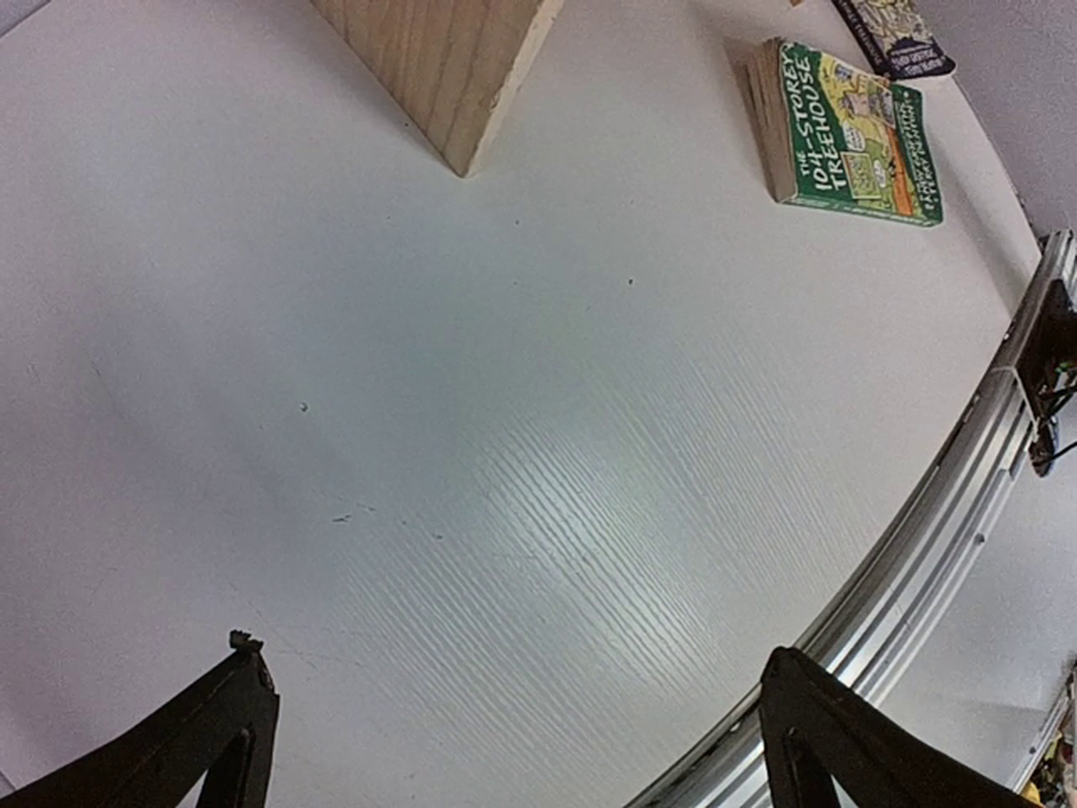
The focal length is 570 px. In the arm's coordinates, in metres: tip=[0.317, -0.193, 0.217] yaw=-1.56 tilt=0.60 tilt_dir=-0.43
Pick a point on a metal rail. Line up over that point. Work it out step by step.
Metal rail: at (869, 632)
Spot straight below the gripper: (412, 530)
Gap right in the picture ~ 0.342 m
Gap up in the picture ~ -0.107 m
Picture right, in the arm's axes = (cos(yaw), sin(yaw)) = (cos(-1.56), sin(-1.56)) = (0.011, -1.000)
Picture up, in the arm's axes = (-sin(yaw), cos(yaw)) = (1.000, 0.011)
Move = gap right * picture right + gap up * picture up = 0.342 * (0.011, -1.000) + (-0.107) * (1.000, 0.011) = (-0.103, -0.343) m
New position = tip + move = (0.317, -0.193) + (-0.103, -0.343) = (0.214, -0.536) m
Length of the move = sqrt((-0.103)**2 + (-0.343)**2) = 0.358 m
Lined up to begin with (within 0.02 m)? 0.358 >= 0.02, so no
